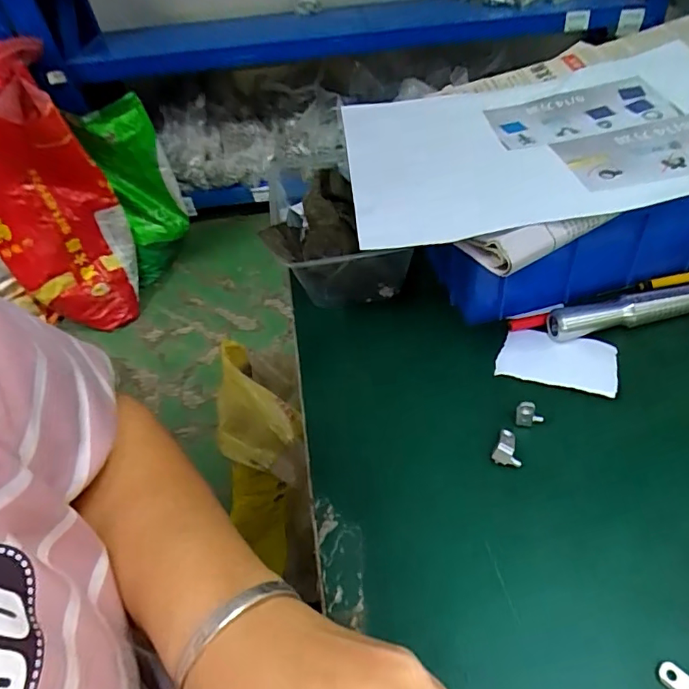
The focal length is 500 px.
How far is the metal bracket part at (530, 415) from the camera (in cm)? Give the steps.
Edges: (515, 418), (544, 418)
Physical size ≈ 1.8 cm
Size in pixels = 544 - 515 = 29 px
Distance from the camera = focal length × physical size / size in pixels = 500 × 1.8 / 29 = 31.0 cm
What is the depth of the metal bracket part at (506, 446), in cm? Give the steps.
Edges: (506, 429), (506, 466)
Physical size ≈ 2.3 cm
Size in pixels = 466 - 429 = 37 px
Distance from the camera = focal length × physical size / size in pixels = 500 × 2.3 / 37 = 31.1 cm
